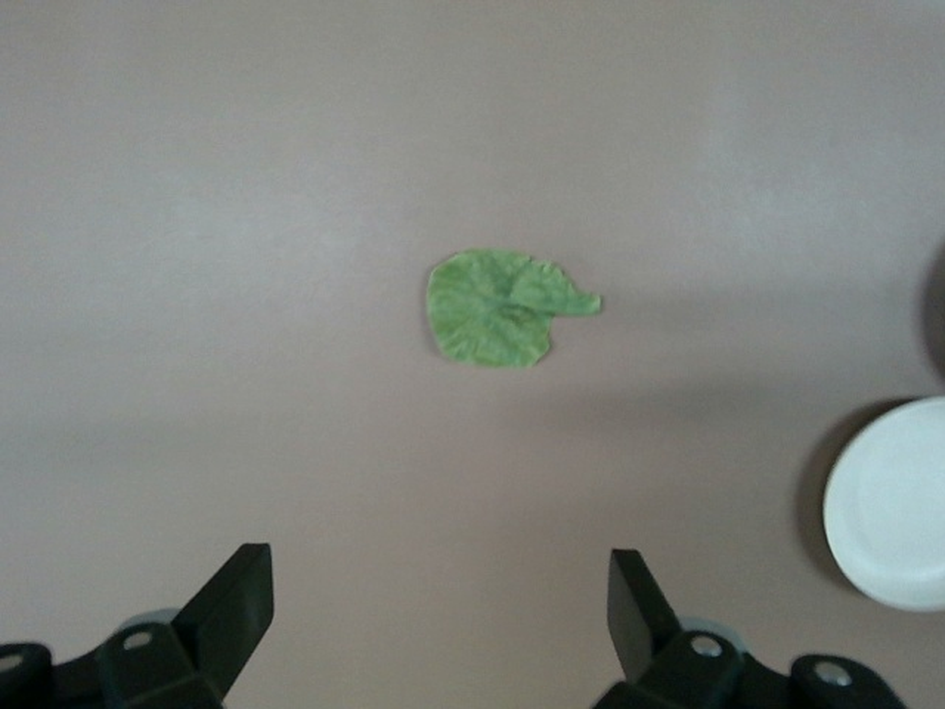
**Question:** Which way should the end effector shift to line up with the leaf, left or right?
**Answer:** Right

**Question:** In the gripper frame, how far must I translate up or down so I'm aligned with the leaf? (in centimeters)
**Answer:** Up: 7.8 centimeters

**Question:** how far forward along the gripper's pointing direction is the leaf relative to the finger tips
(in centimeters)
**Answer:** About 33.9 centimeters

